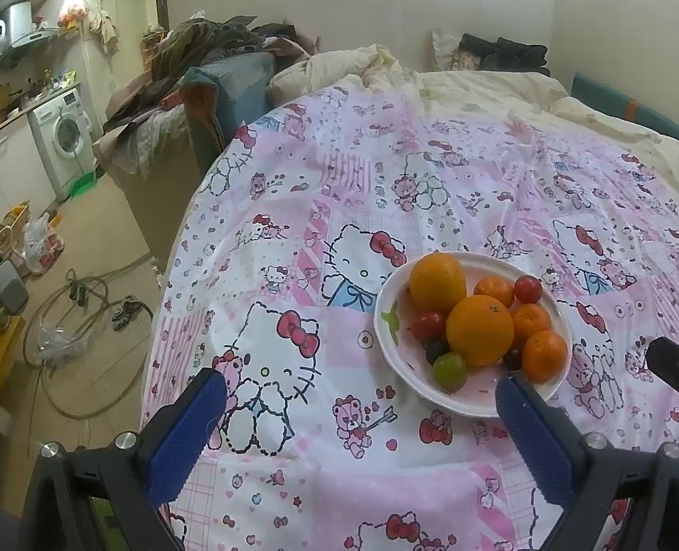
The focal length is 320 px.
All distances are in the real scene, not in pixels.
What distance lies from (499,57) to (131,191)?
157.6cm

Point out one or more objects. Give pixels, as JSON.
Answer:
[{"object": "bed", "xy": [462, 198]}]

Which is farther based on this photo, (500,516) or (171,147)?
(171,147)

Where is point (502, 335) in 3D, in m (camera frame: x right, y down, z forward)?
(0.135, 0.050, 0.239)

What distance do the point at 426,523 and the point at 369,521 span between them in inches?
1.59

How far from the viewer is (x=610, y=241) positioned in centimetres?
36.2

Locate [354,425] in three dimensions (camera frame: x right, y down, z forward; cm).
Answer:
(1.0, 11.5, 22.6)

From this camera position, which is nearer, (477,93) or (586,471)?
(586,471)

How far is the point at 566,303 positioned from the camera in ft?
0.93

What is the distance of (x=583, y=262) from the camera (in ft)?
1.12

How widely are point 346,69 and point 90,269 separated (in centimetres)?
131.9

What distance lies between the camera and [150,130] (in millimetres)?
592

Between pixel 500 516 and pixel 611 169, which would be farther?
pixel 611 169

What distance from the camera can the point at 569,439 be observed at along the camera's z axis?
55 millimetres

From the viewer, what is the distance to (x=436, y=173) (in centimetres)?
44.7

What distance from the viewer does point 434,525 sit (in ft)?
0.54

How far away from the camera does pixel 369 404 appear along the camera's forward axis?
9.45 inches

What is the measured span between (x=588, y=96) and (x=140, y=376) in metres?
2.09
